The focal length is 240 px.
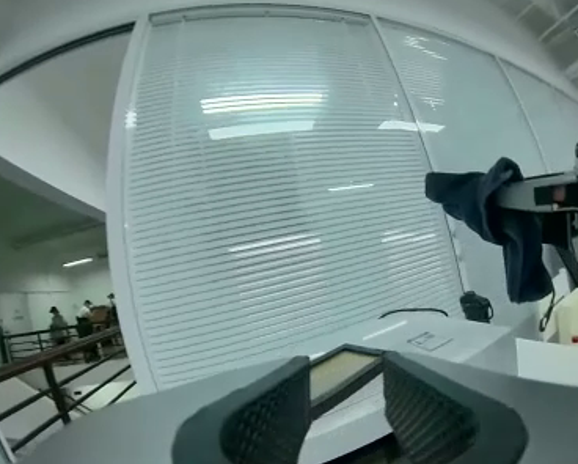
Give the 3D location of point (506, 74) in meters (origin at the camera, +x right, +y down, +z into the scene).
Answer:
(1.477, -1.160, 1.044)

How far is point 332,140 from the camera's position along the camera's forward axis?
0.794 m

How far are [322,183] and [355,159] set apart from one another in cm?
15.9

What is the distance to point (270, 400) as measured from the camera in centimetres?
7.3

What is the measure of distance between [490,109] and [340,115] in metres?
0.990

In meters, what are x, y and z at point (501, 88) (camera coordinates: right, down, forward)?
(1.339, -0.973, 1.010)

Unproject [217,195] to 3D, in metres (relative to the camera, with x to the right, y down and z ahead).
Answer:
(-0.216, -0.108, 0.715)

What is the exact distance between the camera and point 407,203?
0.787 meters

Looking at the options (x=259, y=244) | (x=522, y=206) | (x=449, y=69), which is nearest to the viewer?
(x=522, y=206)

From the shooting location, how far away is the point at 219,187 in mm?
720

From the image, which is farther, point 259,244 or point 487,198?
point 259,244

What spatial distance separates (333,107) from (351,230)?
47.4 cm

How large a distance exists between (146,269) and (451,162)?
46.49 inches

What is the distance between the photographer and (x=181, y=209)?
692 millimetres

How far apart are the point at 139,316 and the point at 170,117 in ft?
2.053

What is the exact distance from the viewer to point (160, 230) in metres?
0.670

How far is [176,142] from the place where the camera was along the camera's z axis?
28.81 inches

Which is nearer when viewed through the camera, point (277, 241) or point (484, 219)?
point (484, 219)

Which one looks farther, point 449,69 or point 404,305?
point 449,69

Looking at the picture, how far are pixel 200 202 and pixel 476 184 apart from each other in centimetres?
68.4

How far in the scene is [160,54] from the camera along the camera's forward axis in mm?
787

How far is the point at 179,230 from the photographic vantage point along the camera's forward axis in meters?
0.678

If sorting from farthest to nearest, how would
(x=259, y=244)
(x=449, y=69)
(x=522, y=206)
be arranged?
(x=449, y=69) → (x=259, y=244) → (x=522, y=206)
